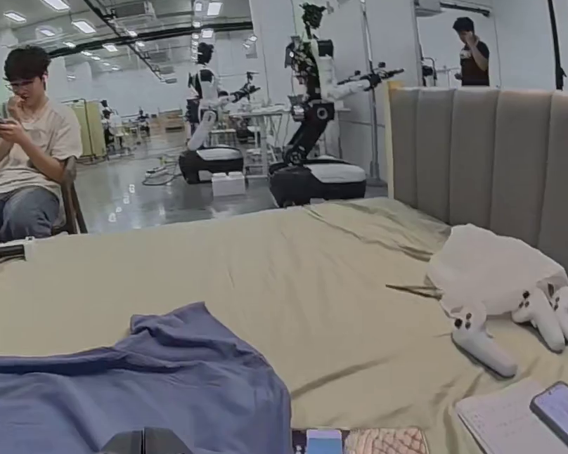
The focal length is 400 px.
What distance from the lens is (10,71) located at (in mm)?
1386

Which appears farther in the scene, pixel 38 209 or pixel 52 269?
pixel 38 209

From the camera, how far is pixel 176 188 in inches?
167.99

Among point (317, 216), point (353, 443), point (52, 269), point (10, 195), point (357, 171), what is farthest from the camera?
point (357, 171)

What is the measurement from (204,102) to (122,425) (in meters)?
4.11

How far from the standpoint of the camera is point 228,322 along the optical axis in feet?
2.05

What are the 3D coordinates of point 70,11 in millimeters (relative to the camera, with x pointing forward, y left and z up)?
(6483, 3881, 4480)

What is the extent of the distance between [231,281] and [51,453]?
486 millimetres

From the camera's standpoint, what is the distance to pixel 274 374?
1.596 ft

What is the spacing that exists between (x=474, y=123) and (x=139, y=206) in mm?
3297

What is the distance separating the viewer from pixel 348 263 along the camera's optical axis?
849 mm

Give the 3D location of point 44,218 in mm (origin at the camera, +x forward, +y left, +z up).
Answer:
(1281, 869, 45)

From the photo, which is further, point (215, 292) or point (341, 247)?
point (341, 247)

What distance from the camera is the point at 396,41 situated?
2.94 meters

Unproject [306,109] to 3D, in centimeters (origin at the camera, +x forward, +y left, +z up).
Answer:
(291.4, -19.3, 85.6)

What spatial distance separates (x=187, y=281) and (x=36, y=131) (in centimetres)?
131.0

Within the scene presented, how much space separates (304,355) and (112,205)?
3.71 metres

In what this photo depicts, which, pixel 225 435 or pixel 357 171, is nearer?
pixel 225 435

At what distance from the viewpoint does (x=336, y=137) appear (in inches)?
184.09

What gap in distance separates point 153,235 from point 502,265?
0.87 m

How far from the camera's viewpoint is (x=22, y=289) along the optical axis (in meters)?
0.74

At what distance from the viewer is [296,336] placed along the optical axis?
58.7 cm

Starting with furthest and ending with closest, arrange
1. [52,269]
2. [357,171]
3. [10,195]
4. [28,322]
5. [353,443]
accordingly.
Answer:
[357,171] → [10,195] → [52,269] → [28,322] → [353,443]
